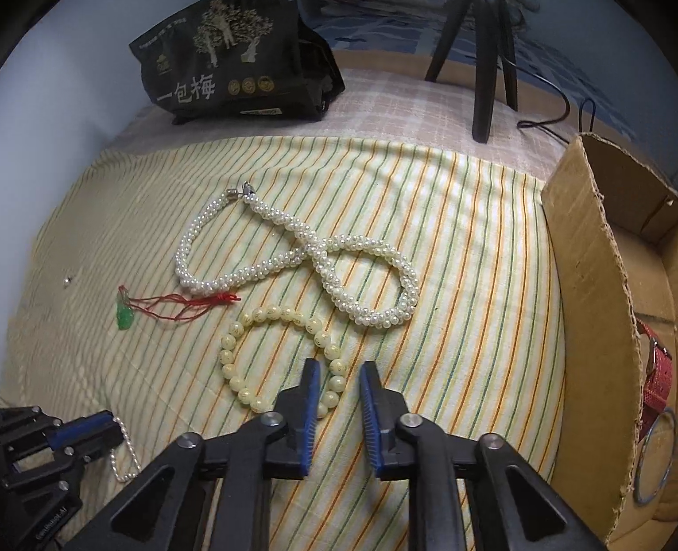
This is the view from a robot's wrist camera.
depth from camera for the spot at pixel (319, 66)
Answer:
~0.189 m
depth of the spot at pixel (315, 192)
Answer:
~0.168 m
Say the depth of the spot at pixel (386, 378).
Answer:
~0.114 m
